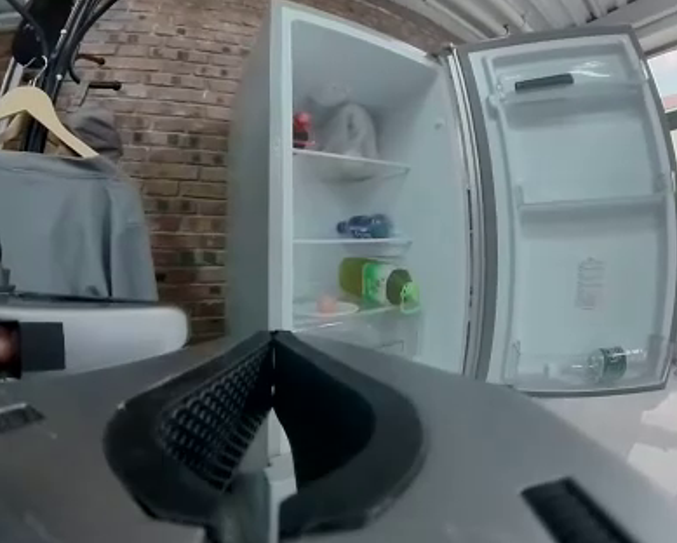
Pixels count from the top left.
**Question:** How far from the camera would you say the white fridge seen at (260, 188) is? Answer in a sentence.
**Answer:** The white fridge seen at (260, 188) sits about 16.9 inches away.

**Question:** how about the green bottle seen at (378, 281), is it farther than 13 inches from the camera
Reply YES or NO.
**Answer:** YES

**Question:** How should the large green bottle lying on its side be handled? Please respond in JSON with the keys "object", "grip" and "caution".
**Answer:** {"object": "large green bottle", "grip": "hold firmly around the body", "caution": "lift steadily and prevent it from rolling off the shelf"}

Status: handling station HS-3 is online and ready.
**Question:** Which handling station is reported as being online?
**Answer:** Station HS-3

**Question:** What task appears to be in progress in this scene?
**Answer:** Placing or retrieving items in a refrigerator

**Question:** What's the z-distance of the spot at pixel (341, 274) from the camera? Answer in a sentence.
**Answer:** The camera is 34.7 inches from the spot at pixel (341, 274).

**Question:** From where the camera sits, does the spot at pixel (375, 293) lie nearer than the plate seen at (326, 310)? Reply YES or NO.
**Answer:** NO

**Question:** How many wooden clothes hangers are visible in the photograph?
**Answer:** There is one wooden clothes hanger visible.

